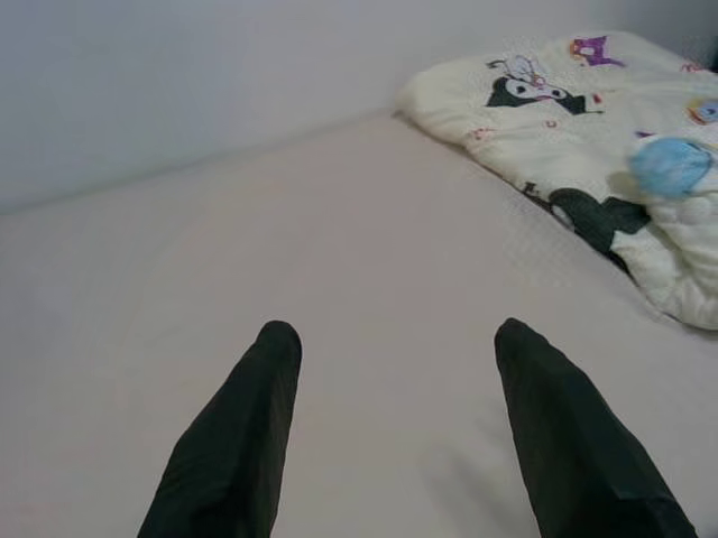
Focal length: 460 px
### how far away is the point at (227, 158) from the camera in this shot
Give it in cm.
88.4 centimetres

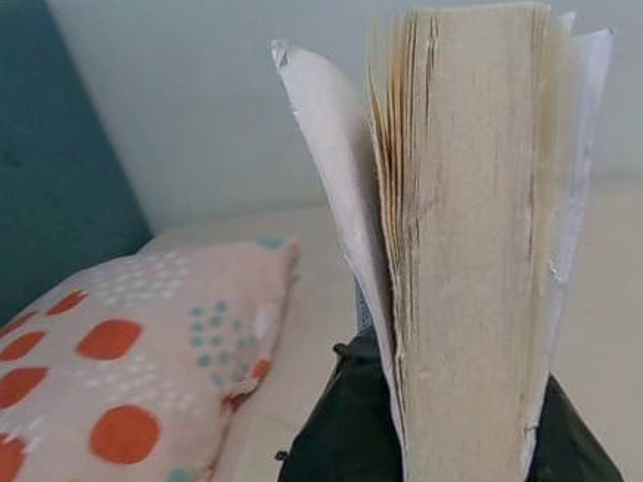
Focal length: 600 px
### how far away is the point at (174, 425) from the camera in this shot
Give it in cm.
56.4 centimetres

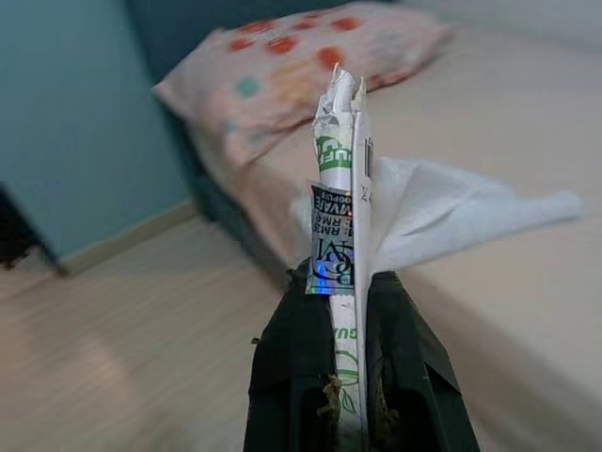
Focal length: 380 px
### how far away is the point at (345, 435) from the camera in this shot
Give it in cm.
6.6 centimetres

